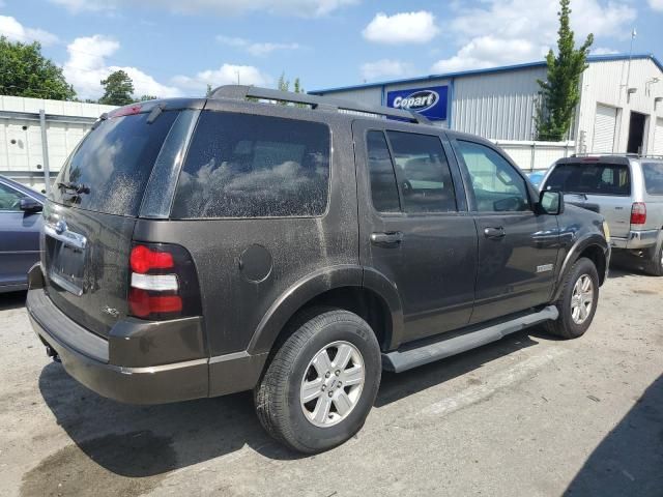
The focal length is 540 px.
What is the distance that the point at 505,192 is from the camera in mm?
4398

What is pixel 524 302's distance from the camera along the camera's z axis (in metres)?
4.53

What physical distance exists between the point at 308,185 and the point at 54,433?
2176 millimetres

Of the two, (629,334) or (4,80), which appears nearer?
(629,334)

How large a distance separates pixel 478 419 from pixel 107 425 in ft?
7.89

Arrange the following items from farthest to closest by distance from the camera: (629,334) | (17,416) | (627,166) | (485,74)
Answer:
(485,74) → (627,166) → (629,334) → (17,416)

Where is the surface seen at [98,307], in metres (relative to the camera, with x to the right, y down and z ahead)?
(-1.16, 0.29, 2.66)

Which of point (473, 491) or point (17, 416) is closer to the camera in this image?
point (473, 491)

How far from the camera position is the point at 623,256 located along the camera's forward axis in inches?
365

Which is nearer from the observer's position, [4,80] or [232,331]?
[232,331]

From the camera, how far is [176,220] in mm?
2465

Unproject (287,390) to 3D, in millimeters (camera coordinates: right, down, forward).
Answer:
(-233, 754, 2838)

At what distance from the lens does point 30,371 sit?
4.18 m

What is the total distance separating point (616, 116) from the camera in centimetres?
2322

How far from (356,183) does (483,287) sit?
1430mm

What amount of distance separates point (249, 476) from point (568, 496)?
65.9 inches

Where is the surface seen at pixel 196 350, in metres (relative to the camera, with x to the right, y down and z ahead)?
(-0.64, 0.48, 2.54)

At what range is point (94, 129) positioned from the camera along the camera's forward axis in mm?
3422

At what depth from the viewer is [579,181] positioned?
826cm

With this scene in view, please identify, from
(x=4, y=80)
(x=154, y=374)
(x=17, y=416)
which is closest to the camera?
(x=154, y=374)

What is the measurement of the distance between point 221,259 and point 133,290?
0.42 m

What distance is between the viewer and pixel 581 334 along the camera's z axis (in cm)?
536

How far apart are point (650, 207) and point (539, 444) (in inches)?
231
